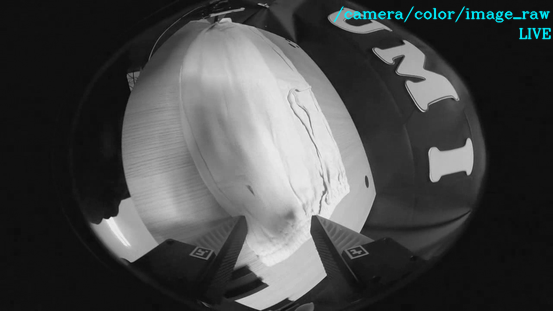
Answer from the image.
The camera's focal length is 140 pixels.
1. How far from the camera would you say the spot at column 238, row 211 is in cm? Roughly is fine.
14
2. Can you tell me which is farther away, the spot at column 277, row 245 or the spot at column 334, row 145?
spot at column 334, row 145
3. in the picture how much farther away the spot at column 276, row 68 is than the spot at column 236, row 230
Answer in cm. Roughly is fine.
17
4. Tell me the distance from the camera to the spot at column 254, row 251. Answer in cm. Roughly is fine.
13
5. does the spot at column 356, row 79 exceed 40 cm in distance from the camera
Yes.
